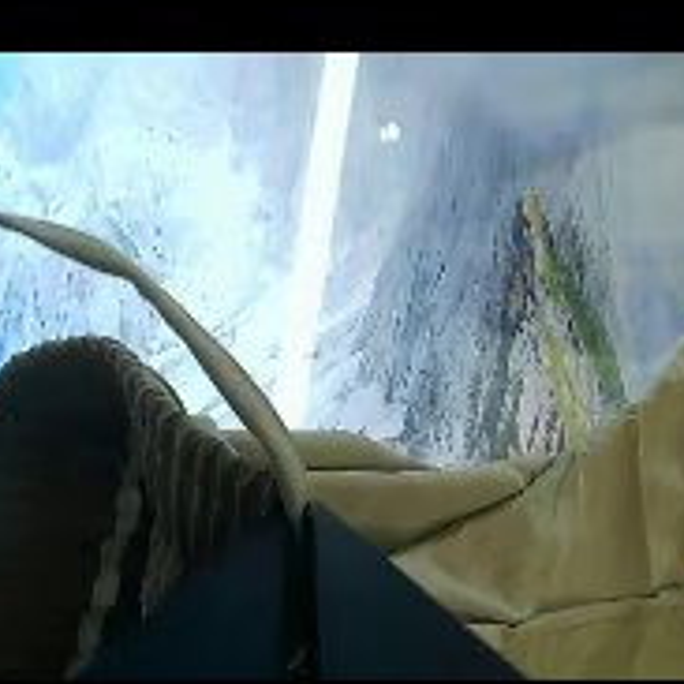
measured depth of pixel <61, 203> - 31.5cm
more distant of pixel <442, 259> / pixel <35, 338> - Pixel <442, 259>
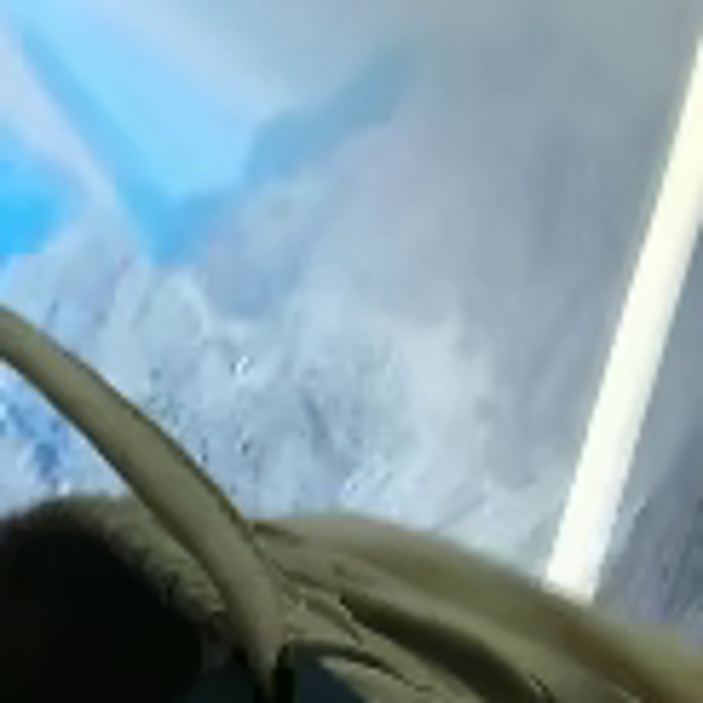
measured depth of pixel <567, 244> - 49.4cm
more distant of pixel <296, 273> / pixel <625, 446> - Pixel <625, 446>
